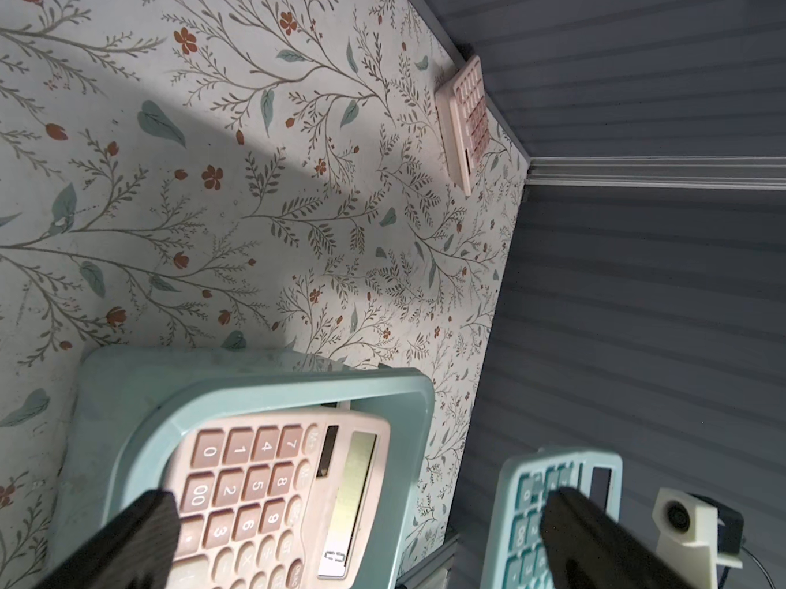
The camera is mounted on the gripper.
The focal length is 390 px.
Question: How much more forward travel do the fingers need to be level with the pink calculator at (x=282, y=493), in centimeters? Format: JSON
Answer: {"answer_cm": 8.9}

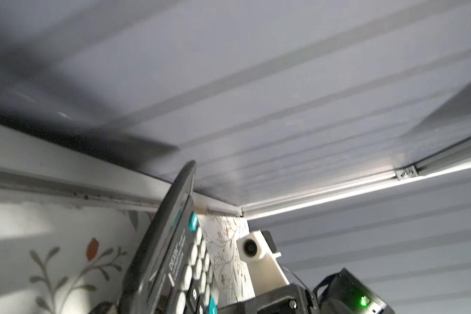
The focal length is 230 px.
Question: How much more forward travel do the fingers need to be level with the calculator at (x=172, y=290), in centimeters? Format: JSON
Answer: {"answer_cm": 2.6}

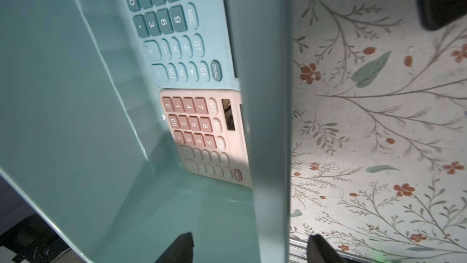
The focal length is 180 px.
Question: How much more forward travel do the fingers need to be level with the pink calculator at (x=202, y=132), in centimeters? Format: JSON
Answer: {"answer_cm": 15.1}

